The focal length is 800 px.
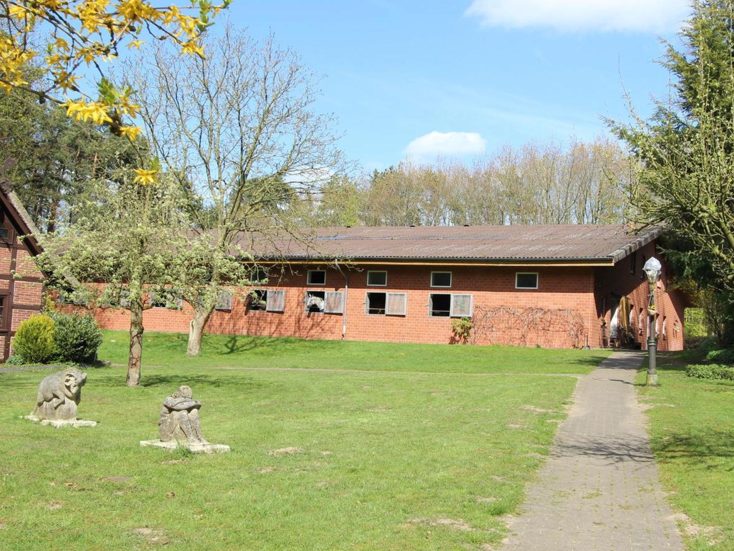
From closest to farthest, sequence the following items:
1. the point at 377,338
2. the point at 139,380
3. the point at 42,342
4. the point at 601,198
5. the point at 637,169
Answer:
the point at 637,169 < the point at 139,380 < the point at 42,342 < the point at 377,338 < the point at 601,198

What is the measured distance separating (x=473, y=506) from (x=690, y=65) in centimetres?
1438

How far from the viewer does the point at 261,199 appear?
30.3 metres

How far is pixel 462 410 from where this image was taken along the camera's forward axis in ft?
47.3

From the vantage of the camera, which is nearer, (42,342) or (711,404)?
(711,404)

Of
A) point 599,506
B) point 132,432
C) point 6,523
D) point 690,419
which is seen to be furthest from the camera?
point 690,419

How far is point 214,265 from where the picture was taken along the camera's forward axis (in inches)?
686

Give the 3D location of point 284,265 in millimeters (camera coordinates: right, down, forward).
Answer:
(-3513, -423, 34771)

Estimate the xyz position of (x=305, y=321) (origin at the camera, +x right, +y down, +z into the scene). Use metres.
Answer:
(-2.61, 1.98, 34.39)

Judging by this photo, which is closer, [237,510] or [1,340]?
[237,510]

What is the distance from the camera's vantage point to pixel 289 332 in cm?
3444

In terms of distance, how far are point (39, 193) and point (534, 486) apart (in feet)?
165

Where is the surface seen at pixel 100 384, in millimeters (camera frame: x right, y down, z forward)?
(-5940, 2427, 18181)

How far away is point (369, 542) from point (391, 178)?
56700mm

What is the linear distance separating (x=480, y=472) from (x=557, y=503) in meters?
1.26

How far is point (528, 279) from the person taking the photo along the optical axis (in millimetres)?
30558

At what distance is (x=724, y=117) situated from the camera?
1180 centimetres

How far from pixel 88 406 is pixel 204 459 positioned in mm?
5720

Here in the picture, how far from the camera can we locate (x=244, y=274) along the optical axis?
19088 mm

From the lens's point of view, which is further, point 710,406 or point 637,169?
point 710,406

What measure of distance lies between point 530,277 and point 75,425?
21.6 meters

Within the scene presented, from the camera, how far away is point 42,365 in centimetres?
2385

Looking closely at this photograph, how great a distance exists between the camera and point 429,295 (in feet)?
106
